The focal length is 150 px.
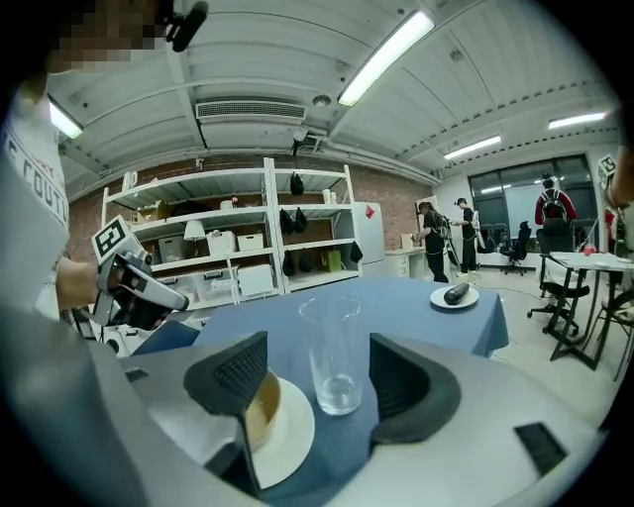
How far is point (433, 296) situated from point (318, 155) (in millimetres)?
2601

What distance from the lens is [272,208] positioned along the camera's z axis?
1.404 meters

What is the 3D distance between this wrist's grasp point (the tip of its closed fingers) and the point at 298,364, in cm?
18.2

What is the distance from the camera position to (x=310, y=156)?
2202 millimetres

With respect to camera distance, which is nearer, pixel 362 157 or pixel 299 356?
pixel 299 356

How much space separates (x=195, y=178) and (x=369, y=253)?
2.153 m

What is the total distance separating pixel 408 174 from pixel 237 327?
421.8 cm

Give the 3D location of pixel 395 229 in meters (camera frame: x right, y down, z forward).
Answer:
(1.703, -0.626, 2.960)

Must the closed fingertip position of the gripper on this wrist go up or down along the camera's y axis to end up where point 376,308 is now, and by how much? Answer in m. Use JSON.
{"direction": "down", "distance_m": 0.091}

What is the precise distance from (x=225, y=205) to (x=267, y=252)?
28.61 inches

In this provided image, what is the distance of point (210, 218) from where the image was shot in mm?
1227

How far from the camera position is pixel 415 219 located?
324.8 cm

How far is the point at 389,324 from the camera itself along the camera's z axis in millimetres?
308

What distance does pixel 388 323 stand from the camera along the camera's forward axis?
31.3 centimetres

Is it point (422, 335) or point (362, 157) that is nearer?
point (422, 335)

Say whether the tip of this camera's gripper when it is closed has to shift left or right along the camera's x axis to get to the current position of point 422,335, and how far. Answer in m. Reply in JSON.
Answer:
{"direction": "right", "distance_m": 0.217}

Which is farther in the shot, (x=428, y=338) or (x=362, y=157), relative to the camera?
(x=362, y=157)

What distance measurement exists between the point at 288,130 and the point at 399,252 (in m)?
2.510

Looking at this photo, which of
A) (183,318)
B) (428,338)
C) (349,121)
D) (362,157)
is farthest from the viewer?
(362,157)

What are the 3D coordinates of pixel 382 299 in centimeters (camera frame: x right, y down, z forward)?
(21.5, 13.5, 45.3)

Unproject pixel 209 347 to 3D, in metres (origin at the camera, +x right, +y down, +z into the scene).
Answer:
(-0.057, 0.047, 0.062)

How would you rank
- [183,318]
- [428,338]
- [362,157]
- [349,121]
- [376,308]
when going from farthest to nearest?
1. [362,157]
2. [349,121]
3. [183,318]
4. [376,308]
5. [428,338]

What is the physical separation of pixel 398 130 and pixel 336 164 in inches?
51.43

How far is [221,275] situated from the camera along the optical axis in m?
1.169

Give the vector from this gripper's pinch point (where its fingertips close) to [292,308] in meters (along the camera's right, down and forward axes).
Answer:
(-0.073, 0.115, 0.373)

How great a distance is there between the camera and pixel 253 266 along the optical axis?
4.602 ft

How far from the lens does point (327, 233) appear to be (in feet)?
7.470
